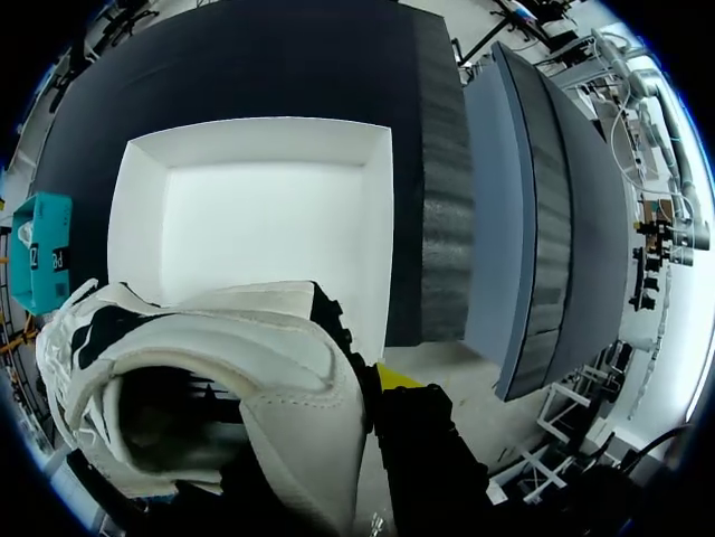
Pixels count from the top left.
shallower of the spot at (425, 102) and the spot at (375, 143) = the spot at (375, 143)
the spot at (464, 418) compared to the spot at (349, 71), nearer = the spot at (349, 71)
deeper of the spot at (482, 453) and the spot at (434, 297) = the spot at (482, 453)
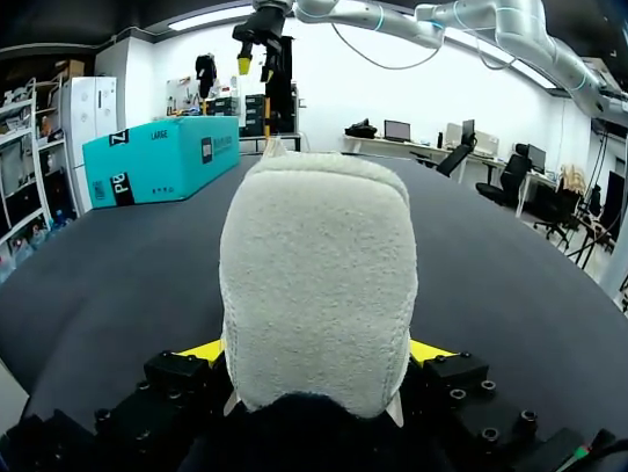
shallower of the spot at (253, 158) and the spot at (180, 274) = the spot at (180, 274)
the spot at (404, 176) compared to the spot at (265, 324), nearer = the spot at (265, 324)
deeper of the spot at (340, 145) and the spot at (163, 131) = the spot at (340, 145)
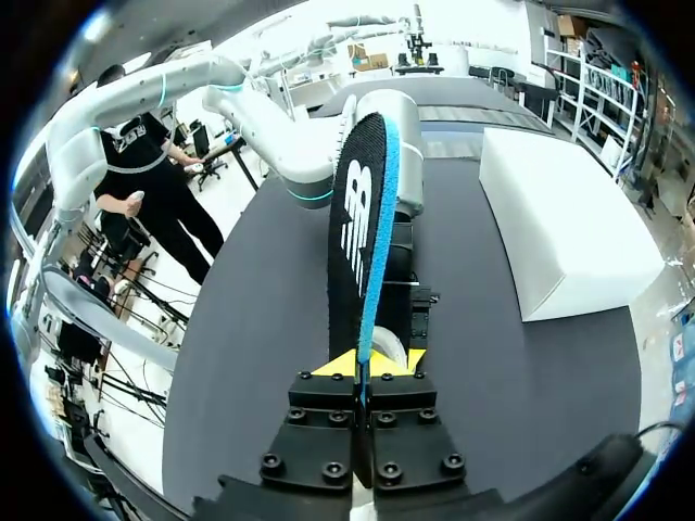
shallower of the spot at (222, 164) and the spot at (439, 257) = the spot at (439, 257)
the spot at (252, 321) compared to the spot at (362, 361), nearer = the spot at (362, 361)
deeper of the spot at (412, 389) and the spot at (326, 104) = the spot at (326, 104)
